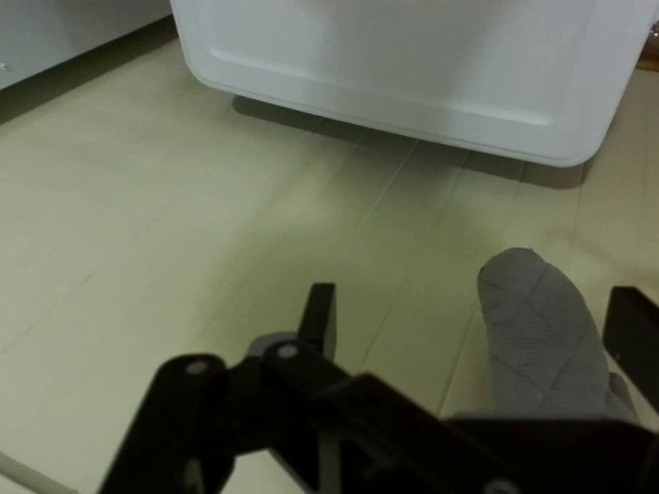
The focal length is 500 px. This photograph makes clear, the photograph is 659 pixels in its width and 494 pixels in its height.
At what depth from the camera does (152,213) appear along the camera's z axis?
67.9cm

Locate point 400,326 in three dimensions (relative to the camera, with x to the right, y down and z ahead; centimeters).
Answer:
(7.4, 8.2, 51.3)

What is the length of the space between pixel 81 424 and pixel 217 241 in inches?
9.76

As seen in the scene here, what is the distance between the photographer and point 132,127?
32.91 inches

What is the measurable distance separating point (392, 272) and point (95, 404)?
1.046 feet

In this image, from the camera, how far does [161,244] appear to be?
2.076 ft

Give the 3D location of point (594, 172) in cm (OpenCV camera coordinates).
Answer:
(37.7, -10.6, 68.6)

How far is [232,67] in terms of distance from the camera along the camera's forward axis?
2.359 ft

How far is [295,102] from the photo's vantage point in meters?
0.707

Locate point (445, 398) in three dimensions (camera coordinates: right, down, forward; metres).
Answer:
(0.105, 0.138, 0.447)

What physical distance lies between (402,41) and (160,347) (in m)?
0.426

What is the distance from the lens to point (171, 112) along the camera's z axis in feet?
2.842

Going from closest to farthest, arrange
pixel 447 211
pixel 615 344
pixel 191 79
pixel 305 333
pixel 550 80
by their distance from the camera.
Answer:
pixel 305 333 < pixel 615 344 < pixel 550 80 < pixel 447 211 < pixel 191 79

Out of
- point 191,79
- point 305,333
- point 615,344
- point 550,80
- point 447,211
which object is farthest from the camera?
point 191,79

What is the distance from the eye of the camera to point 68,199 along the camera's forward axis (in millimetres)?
705

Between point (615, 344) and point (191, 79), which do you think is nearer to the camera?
point (615, 344)

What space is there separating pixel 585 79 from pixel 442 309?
0.932 ft

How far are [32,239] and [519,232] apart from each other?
1.961 feet

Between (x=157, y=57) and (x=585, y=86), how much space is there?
822mm

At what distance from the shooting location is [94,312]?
0.556 m

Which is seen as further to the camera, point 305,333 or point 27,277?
point 27,277

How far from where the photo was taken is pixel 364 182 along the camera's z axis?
2.307ft

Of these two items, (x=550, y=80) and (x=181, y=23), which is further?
(x=181, y=23)
